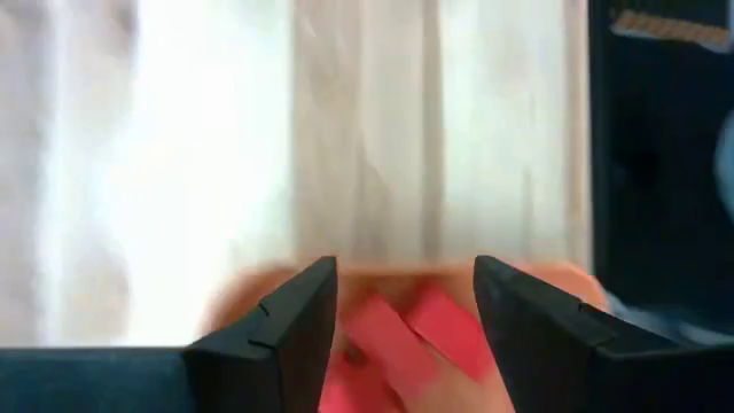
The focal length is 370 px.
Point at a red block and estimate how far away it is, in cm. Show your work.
Position in the image: (439, 320)
Edge pixels: (438, 352), (470, 314)
Size in the image = sqrt((470 - 438)**2 + (352 - 314)**2) = 50 px
Physical size ~ 3.1 cm
Distance = focal length * physical size / size in the image = 370 * 3.1 / 50 = 22.9 cm
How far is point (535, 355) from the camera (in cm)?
7.4
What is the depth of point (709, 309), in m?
0.313
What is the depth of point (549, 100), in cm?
28.8
